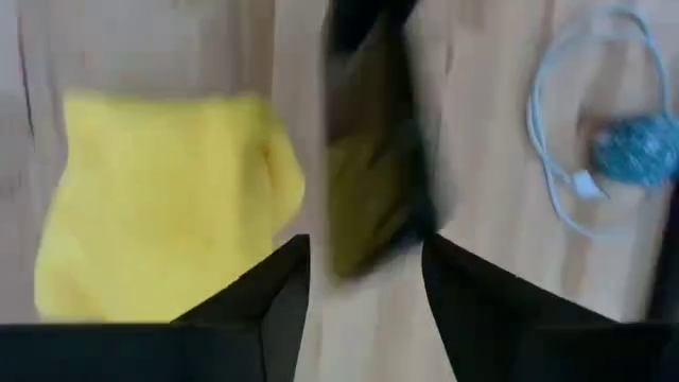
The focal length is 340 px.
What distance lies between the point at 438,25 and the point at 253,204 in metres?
0.19

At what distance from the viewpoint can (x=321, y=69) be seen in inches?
9.24

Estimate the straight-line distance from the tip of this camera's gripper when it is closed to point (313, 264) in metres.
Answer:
0.15

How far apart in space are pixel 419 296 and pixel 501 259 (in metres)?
0.08

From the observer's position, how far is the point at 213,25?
21.3cm

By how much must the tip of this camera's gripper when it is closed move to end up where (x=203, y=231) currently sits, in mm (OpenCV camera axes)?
(-85, 4, 82)

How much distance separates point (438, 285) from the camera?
0.09m

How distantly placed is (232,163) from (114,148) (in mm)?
64

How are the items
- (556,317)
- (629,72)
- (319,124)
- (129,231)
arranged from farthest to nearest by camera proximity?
1. (629,72)
2. (319,124)
3. (129,231)
4. (556,317)

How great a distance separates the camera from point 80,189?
0.19m

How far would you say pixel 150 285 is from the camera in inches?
7.55

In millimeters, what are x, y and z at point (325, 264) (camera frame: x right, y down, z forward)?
(-9, 55, 257)

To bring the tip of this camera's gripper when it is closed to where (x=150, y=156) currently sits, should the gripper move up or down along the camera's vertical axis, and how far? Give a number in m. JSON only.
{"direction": "up", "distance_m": 0.038}

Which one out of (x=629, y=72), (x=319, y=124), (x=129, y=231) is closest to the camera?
(x=129, y=231)

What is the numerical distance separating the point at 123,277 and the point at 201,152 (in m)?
0.08

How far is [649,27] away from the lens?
30.6 cm

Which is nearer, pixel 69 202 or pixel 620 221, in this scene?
pixel 69 202

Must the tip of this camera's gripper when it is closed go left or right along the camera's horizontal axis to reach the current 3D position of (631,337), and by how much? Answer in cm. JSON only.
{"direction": "right", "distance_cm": 2.5}

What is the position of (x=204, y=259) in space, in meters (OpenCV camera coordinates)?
(-0.075, 0.038, 0.194)

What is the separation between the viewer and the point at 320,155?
24.4 cm

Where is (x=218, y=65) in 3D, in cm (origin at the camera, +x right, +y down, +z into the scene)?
(-7.6, -8.1, 21.7)

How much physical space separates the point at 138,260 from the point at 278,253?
0.14 m

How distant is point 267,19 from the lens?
0.22m

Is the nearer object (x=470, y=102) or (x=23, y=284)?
(x=23, y=284)

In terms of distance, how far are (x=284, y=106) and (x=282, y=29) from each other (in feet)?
0.16

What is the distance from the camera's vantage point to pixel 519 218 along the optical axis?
30.0 cm

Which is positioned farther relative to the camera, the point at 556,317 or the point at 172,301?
the point at 172,301
